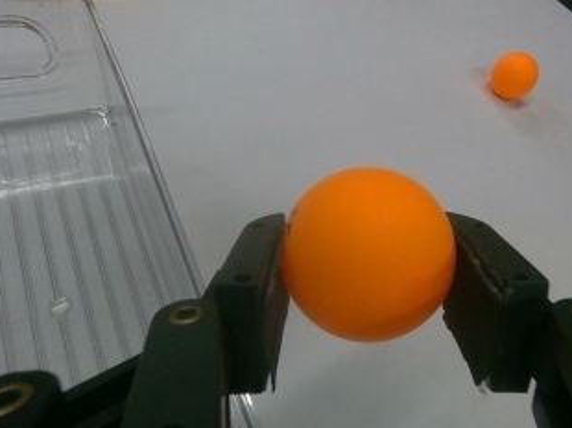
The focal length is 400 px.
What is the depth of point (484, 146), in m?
0.323
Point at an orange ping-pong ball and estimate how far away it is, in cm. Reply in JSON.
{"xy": [369, 242], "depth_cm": 6.8}
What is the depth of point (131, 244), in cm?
20.5
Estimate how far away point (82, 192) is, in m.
0.214
